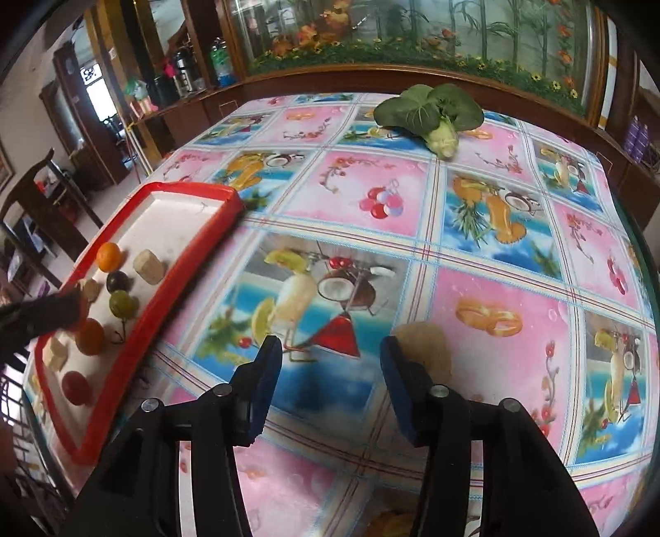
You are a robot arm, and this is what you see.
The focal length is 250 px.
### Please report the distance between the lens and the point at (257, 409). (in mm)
Approx. 75 millimeters

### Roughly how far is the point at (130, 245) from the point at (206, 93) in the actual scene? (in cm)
Approx. 130.5 centimeters

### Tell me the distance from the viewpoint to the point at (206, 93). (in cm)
Approx. 101.3 centimeters

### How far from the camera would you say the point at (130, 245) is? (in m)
Approx. 0.243 meters

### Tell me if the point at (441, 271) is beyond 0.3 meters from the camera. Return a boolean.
False

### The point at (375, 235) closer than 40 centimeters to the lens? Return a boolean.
True

